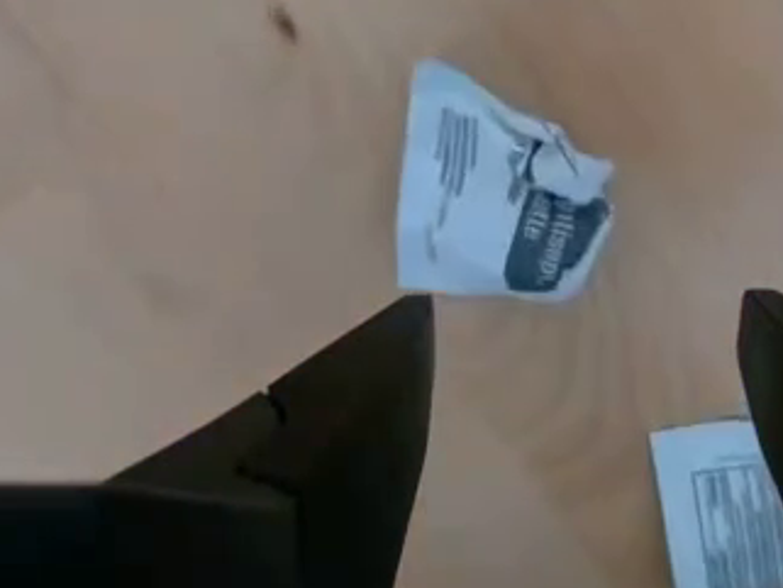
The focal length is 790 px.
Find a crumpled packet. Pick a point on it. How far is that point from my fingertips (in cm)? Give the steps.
Where the fingertips would meet: pixel (582, 321), depth ≈ 10.9 cm
Crumpled packet: pixel (508, 213), depth ≈ 15.6 cm
Ahead = object depth - fingertip depth = 15.6 - 10.9 = 4.7 cm
Right of the fingertips ≈ -1.0 cm
Down from the fingertips ≈ -1.3 cm
Total distance = √(ahead² + right² + down²) = √(4.7² + (-1.0)² + (-1.3)²) = 5.0 cm
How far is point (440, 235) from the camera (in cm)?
16.0
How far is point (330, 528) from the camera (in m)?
0.064
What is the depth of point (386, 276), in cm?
16.5
